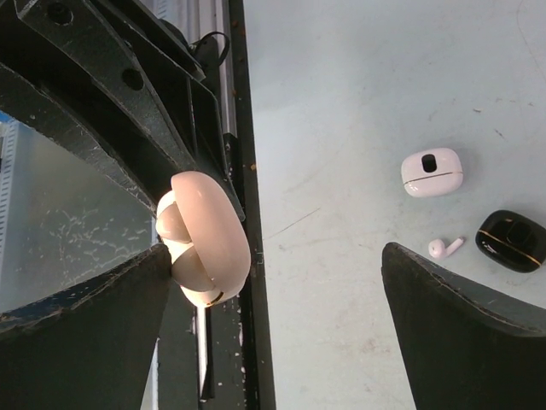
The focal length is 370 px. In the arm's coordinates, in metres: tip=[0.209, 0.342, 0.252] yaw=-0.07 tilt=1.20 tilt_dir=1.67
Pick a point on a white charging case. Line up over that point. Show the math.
White charging case: at (431, 166)
Spot straight below the gripper: (378, 285)
Offset right in the picture ≈ 0.062 m
Offset up in the picture ≈ 0.106 m
Picture right, in the arm's axes = (cos(yaw), sin(yaw)) = (cos(-0.07), sin(-0.07)) = (0.998, -0.070)
Picture up, in the arm's axes = (-sin(yaw), cos(yaw)) = (0.070, 0.998)
Move = offset right × picture right + offset up × picture up = 0.062 × (0.998, -0.070) + 0.106 × (0.070, 0.998) = (0.069, 0.101) m
New position = tip + move = (0.209, 0.342) + (0.069, 0.101) = (0.278, 0.443) m
Distance to move = √(0.069² + 0.101²) = 0.122 m
Lined up before moving (within 0.02 m)? 0.122 ≥ 0.02, so no
